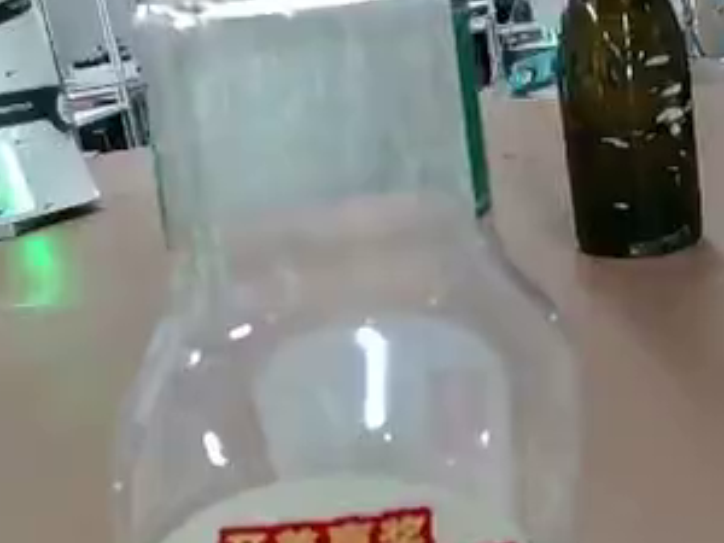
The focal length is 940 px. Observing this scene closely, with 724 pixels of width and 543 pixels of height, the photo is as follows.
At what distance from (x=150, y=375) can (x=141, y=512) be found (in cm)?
1.7

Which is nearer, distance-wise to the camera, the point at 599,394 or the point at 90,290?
the point at 599,394

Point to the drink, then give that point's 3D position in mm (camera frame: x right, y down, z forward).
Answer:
(341, 389), at (-2, 13, 101)

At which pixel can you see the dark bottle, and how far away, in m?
(623,78), 0.564 m

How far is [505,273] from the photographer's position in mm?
116

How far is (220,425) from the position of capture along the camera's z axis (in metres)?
0.102

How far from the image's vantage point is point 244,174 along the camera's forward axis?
107mm

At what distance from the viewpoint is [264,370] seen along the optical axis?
103 millimetres

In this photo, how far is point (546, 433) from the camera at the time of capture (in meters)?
0.109

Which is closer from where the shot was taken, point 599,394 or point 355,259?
point 355,259

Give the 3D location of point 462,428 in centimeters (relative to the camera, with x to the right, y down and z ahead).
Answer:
(1.1, 1.7, 10.2)

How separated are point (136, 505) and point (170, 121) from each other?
0.141ft

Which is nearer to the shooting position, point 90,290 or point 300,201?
point 300,201

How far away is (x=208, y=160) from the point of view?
107mm

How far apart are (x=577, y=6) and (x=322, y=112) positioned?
519 millimetres

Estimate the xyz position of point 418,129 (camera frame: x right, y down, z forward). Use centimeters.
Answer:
(0.7, -1.7, 10.9)

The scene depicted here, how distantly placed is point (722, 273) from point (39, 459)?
1.251 feet

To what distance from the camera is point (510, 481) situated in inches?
4.01

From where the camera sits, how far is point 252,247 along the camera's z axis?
0.353 ft
